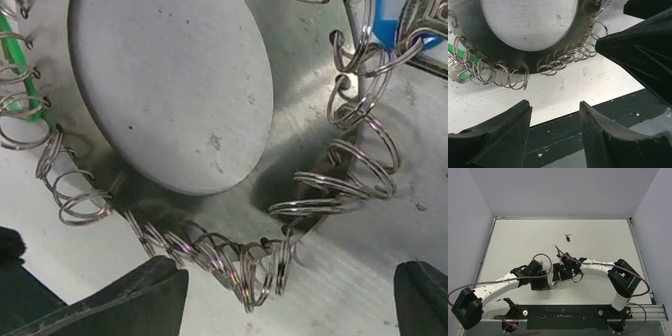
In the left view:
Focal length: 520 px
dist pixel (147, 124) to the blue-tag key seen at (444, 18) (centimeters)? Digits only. 11.2
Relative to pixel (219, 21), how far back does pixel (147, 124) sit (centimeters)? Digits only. 3.6
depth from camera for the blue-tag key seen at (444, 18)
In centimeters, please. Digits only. 11.7
